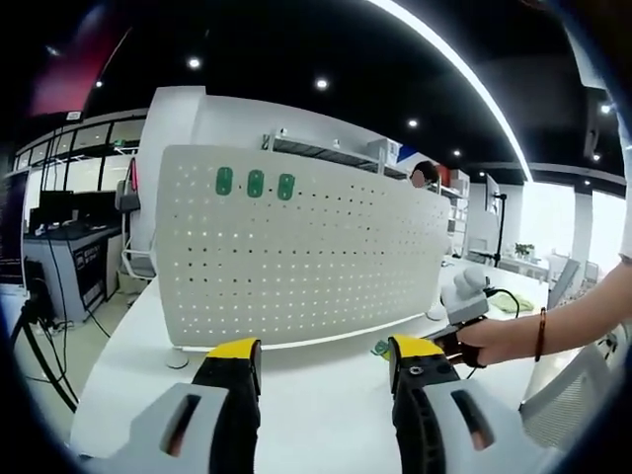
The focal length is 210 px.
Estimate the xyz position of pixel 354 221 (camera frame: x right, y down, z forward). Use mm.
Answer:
(65, -40, 409)

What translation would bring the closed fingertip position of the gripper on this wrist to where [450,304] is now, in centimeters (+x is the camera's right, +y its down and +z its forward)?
(18.1, 3.6, 11.5)

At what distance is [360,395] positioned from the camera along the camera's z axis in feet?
0.89

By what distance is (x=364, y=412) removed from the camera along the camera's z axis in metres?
0.23

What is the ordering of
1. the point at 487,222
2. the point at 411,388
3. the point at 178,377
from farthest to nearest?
the point at 487,222, the point at 178,377, the point at 411,388

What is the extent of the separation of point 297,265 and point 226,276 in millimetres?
129

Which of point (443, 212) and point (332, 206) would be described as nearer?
point (332, 206)

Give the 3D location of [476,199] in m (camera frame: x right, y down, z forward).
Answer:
(3.971, -1.075, 4.186)

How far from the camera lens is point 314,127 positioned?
2.81m

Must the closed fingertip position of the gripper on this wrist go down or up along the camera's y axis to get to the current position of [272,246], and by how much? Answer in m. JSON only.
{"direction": "up", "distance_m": 0.043}

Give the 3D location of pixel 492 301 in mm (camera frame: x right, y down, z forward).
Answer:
(749, 261, 658)

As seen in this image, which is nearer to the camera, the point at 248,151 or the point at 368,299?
the point at 248,151

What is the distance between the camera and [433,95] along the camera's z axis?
7.138ft

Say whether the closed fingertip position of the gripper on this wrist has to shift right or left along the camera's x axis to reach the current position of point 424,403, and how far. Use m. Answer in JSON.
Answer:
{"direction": "right", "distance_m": 0.033}

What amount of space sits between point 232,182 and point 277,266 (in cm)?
16.3

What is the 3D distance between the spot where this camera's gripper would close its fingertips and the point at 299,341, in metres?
0.33

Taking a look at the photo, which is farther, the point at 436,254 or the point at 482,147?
the point at 482,147

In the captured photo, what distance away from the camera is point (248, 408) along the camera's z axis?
5.6cm

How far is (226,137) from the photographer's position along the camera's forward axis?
2298mm

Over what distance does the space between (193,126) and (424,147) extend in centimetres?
422.6

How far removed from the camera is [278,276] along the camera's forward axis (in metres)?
0.36

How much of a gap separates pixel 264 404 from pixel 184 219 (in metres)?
0.31

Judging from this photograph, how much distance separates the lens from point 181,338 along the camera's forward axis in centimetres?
29.9

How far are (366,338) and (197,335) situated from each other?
375 mm

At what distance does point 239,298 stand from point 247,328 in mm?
65

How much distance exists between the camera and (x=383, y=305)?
0.49 m

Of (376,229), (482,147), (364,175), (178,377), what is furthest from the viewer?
(482,147)
